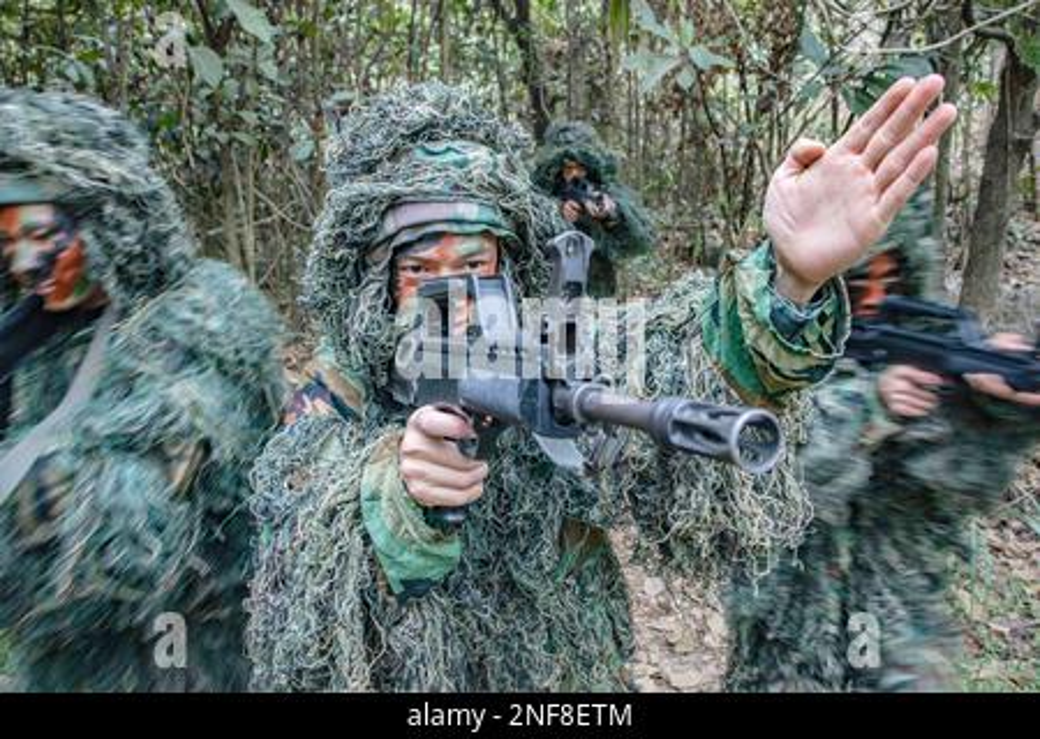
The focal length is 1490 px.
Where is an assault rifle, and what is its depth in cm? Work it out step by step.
Position in the image: (553, 375)
Opposite edges: (410, 333), (780, 453)
Apparent size = sqrt((780 - 410)^2 + (453 - 333)^2) = 389 px
Real size: about 34.0 cm
Distance = focal length * real size / apparent size = 1490 * 34.0 / 389 = 130.2 cm
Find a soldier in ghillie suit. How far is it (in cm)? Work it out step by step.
Position in the image: (518, 502)
Opposite edges: (255, 661), (934, 79)
Apparent size = sqrt((934 - 255)^2 + (661 - 79)^2) = 894 px
Real size: about 89.4 cm
Distance = focal length * real size / apparent size = 1490 * 89.4 / 894 = 149.0 cm
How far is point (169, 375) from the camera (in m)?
1.489
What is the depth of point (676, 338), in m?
1.481
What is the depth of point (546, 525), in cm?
152.8
